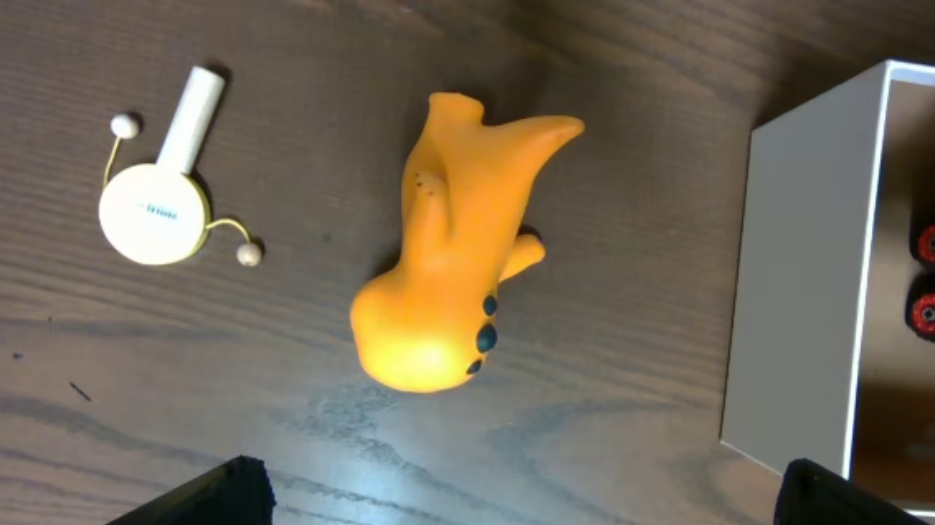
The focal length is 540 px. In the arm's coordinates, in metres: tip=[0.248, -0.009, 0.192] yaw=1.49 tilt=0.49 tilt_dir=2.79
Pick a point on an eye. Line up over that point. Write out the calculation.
Eye: at (488, 332)
Going straight down, the gripper lands at: (466, 376)
Offset right in the picture ≈ 0.009 m
Offset up in the picture ≈ 0.020 m
Picture right, in the arm's axes = (cos(yaw), sin(yaw)) = (cos(1.49), sin(1.49)) = (0.081, 0.997)
Picture up, in the arm's axes = (-sin(yaw), cos(yaw)) = (-0.997, 0.081)
Move = offset right × picture right + offset up × picture up = 0.009 × (0.081, 0.997) + 0.020 × (-0.997, 0.081) = (-0.019, 0.011) m
Goal = tip + move = (0.248, -0.009) + (-0.019, 0.011) = (0.229, 0.002) m
Length of the move = √((-0.019)² + 0.011²) = 0.022 m
Lined up before moving (within 0.02 m)? 0.022 ≥ 0.02, so no
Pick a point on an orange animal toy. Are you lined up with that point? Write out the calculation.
Orange animal toy: at (425, 306)
Going straight down, the gripper lands at: (466, 376)
Offset right in the picture ≈ -0.019 m
Offset up in the picture ≈ 0.032 m
Picture right, in the arm's axes = (cos(yaw), sin(yaw)) = (cos(1.49), sin(1.49)) = (0.081, 0.997)
Picture up, in the arm's axes = (-sin(yaw), cos(yaw)) = (-0.997, 0.081)
Move = offset right × picture right + offset up × picture up = -0.019 × (0.081, 0.997) + 0.032 × (-0.997, 0.081) = (-0.033, -0.016) m
Goal = tip + move = (0.248, -0.009) + (-0.033, -0.016) = (0.215, -0.025) m
Length of the move = √((-0.033)² + (-0.016)²) = 0.037 m
Lined up (within 0.02 m)? 0.037 ≥ 0.02, so no
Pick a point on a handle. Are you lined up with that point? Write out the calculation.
Handle: at (194, 113)
Going straight down, the gripper lands at: (466, 376)
Offset right in the picture ≈ -0.135 m
Offset up in the picture ≈ 0.127 m
Picture right, in the arm's axes = (cos(yaw), sin(yaw)) = (cos(1.49), sin(1.49)) = (0.081, 0.997)
Picture up, in the arm's axes = (-sin(yaw), cos(yaw)) = (-0.997, 0.081)
Move = offset right × picture right + offset up × picture up = -0.135 × (0.081, 0.997) + 0.127 × (-0.997, 0.081) = (-0.138, -0.124) m
Goal = tip + move = (0.248, -0.009) + (-0.138, -0.124) = (0.110, -0.133) m
Length of the move = √((-0.138)² + (-0.124)²) = 0.186 m
Lined up (within 0.02 m)? 0.186 ≥ 0.02, so no
